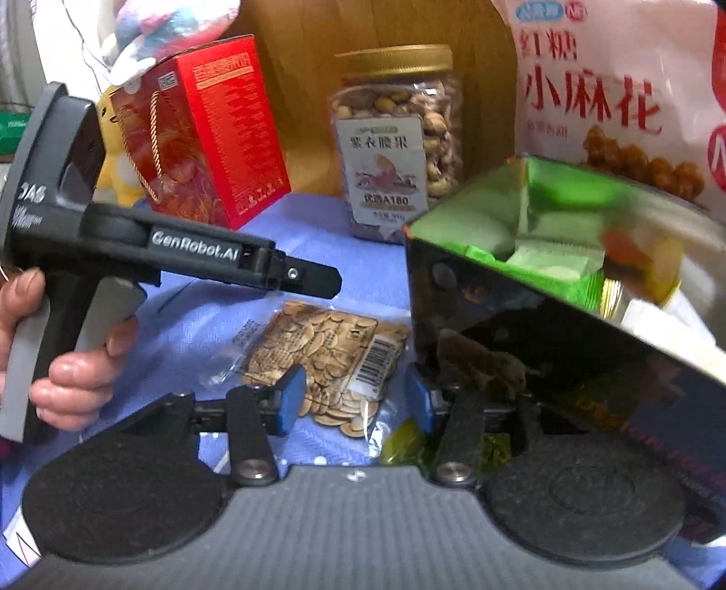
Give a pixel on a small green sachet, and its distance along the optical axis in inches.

column 403, row 443, 5.0 in

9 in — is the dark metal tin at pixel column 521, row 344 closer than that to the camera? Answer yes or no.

yes

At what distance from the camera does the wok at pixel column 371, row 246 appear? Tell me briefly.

I don't see a wok.

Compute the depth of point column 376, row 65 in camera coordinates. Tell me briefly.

It's 7.5 in away.

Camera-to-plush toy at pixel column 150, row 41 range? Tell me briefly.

About 7.9 in.

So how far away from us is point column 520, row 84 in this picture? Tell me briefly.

Close to 7.1 in.

